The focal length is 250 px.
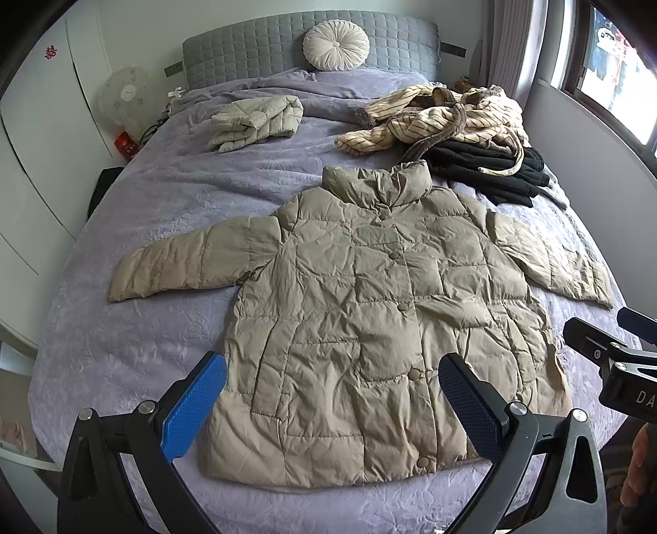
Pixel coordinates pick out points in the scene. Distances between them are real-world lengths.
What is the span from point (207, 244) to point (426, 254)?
10.35 inches

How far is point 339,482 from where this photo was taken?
0.149m

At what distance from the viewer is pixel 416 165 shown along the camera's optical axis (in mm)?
323

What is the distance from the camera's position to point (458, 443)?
153mm

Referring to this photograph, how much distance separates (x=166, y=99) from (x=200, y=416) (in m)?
2.023

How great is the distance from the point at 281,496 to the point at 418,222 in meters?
0.325

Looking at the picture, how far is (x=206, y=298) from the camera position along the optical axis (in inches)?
11.61

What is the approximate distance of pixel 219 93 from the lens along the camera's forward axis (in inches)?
34.35

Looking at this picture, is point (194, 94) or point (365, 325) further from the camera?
point (194, 94)

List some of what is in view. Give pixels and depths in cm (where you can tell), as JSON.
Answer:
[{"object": "purple bedspread", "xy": [164, 197], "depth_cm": 60.2}, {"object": "beige quilted puffer jacket", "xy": [370, 312], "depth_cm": 22.5}, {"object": "folded pale jacket", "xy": [254, 120], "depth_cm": 66.3}, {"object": "striped cream robe", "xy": [444, 117], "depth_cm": 34.2}, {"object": "round white cushion", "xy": [336, 45]}]

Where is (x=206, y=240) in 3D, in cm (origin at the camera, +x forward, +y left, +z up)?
(29.7, 15.9, 5.1)

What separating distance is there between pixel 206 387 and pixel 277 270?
17.9 centimetres

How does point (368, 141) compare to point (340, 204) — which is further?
point (368, 141)

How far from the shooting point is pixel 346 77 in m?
0.854

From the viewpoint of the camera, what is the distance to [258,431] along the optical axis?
0.549 feet

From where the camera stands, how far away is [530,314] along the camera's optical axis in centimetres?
21.6

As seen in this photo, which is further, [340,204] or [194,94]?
[194,94]

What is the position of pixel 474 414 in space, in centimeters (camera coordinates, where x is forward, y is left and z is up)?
(6.9, -5.0, -4.7)
